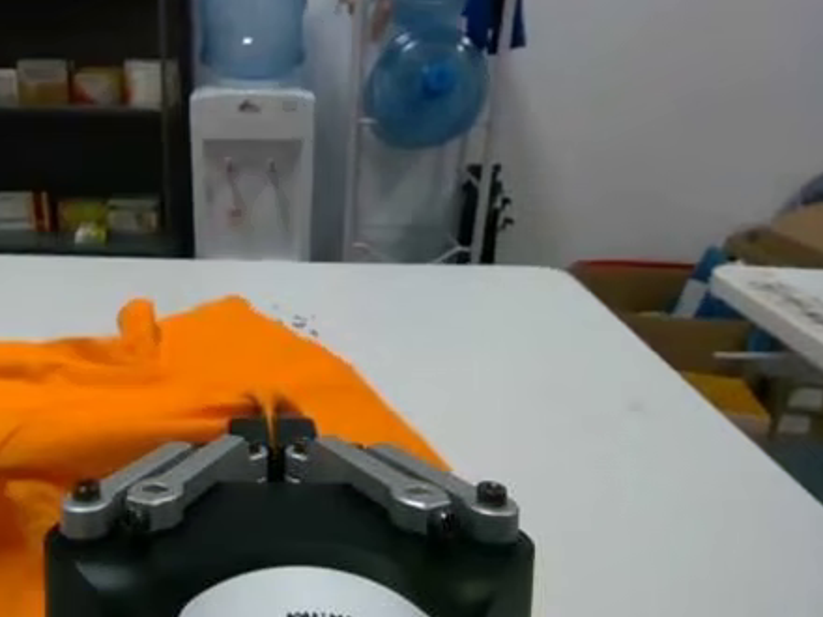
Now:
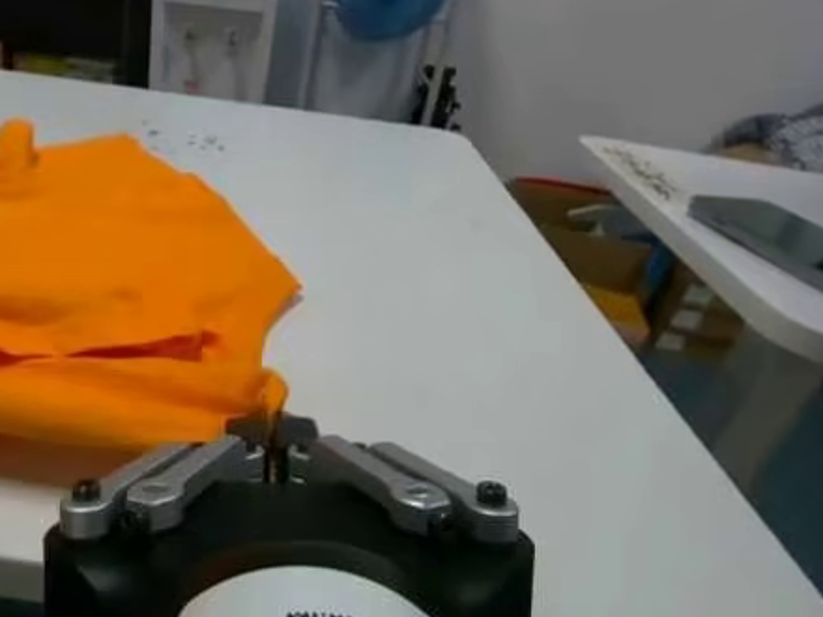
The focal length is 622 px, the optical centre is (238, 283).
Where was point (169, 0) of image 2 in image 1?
[207, 139]
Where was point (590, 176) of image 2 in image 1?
[658, 252]
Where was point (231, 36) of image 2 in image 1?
[271, 165]
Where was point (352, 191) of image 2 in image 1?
[475, 374]
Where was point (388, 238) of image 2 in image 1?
[543, 445]
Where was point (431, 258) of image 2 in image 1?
[606, 472]
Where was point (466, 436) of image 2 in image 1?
out of view
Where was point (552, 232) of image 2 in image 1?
[634, 319]
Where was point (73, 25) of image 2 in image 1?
[114, 167]
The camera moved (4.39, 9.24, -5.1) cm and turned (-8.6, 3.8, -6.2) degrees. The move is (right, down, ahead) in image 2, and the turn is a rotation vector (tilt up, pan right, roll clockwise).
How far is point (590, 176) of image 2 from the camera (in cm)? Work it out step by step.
In image 1: (658, 252)
Lens distortion: small
With the camera's turn undone = (658, 252) rotated by (8.6, -3.8, 6.2) degrees = (611, 203)
Parallax in y = 203 - 176 = 27 px
Pixels from centre = 203 - 283 = -80 px
Depth = (focal length × move down - pixels from centre × move ahead) / parallax = (622 × 9.24 - (-80) × (-5.1)) / 27 = (5747.28 - 408) / 27 = 5339.28 / 27 = 197.8 cm
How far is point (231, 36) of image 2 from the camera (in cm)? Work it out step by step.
In image 1: (271, 165)
Lens distortion: small
With the camera's turn undone = (271, 165) rotated by (8.6, -3.8, 6.2) degrees = (248, 67)
Parallax in y = 67 - 36 = 31 px
Pixels from centre = 67 - 283 = -216 px
Depth = (focal length × move down - pixels from centre × move ahead) / parallax = (622 × 9.24 - (-216) × (-5.1)) / 31 = (5747.28 - 1101.6) / 31 = 4645.68 / 31 = 149.9 cm
